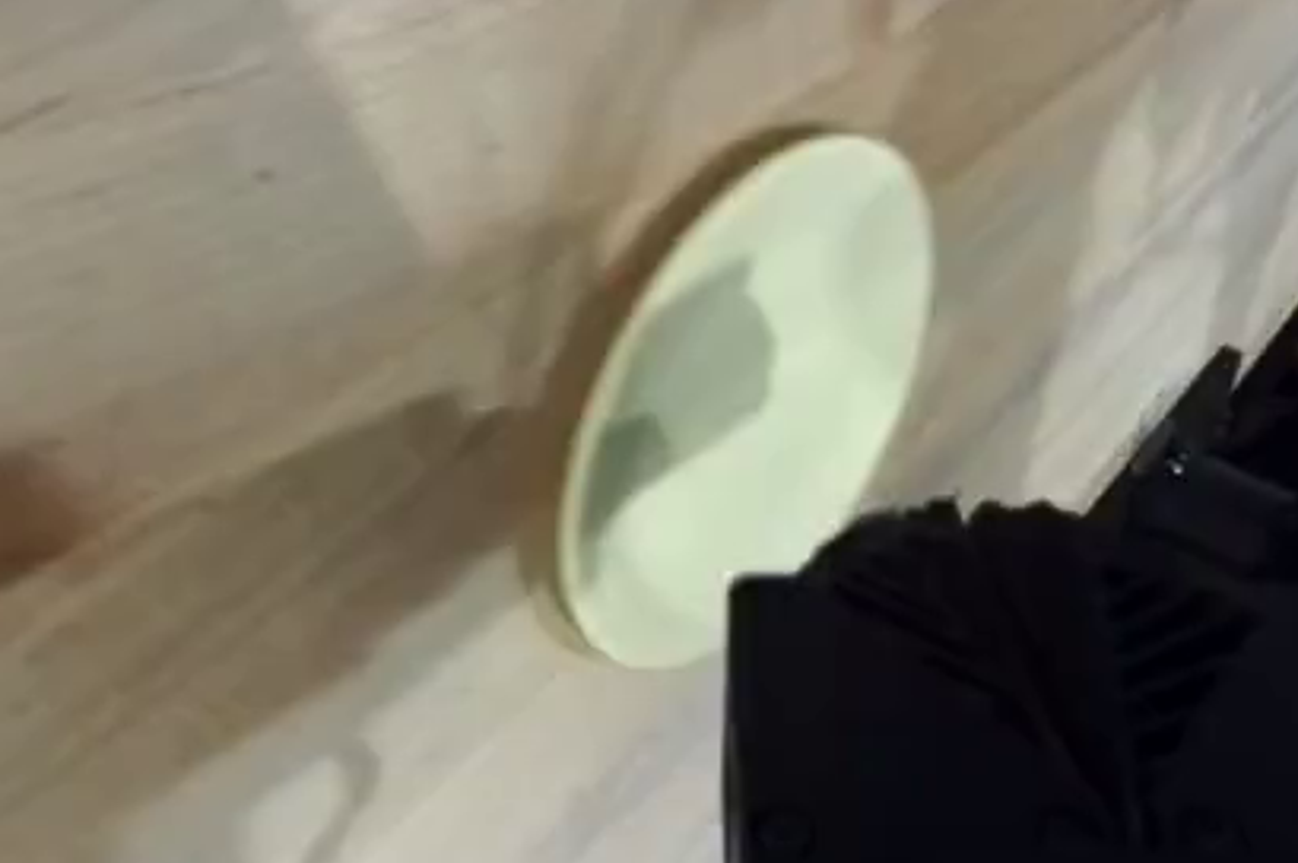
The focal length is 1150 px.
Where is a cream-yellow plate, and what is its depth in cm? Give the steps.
Position in the image: (747, 404)
Edges: (617, 661), (875, 145)
Apparent span = sqrt((875 - 617)^2 + (661 - 145)^2) = 577 px
Physical span ≈ 11.5 cm
Depth = focal length * physical span / apparent span = 1150 * 11.5 / 577 = 22.9 cm
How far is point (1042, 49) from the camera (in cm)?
28.4
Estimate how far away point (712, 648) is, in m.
0.269
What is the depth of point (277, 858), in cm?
18.9
